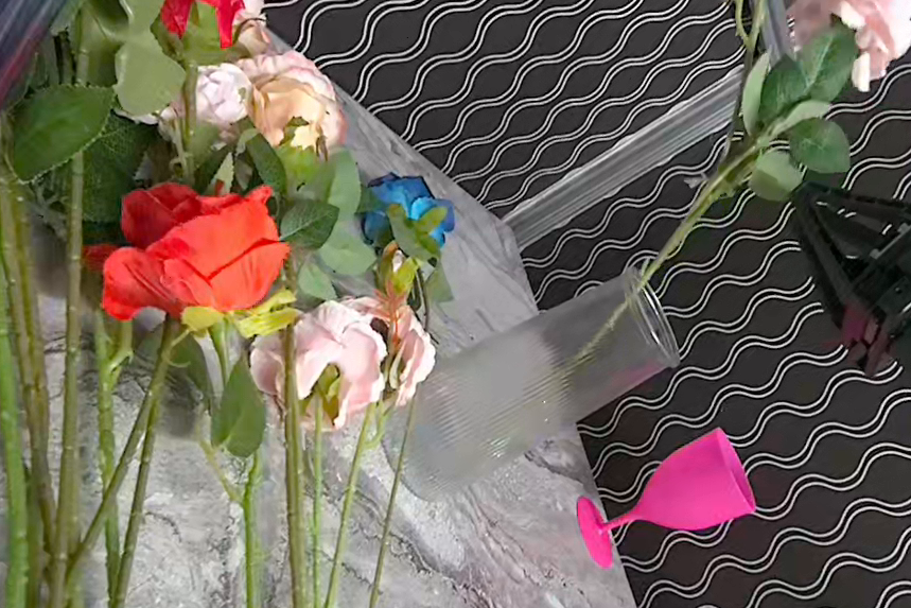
The vase near (504,394) is the target; the vertical direction the red rose near (207,253) needs to travel in the image is down.
Since the vase near (504,394) won't move, the red rose near (207,253) must go to the right in the image to meet it.
Pushing the vase near (504,394) to the red rose near (207,253) moves it, in depth from the camera, closer
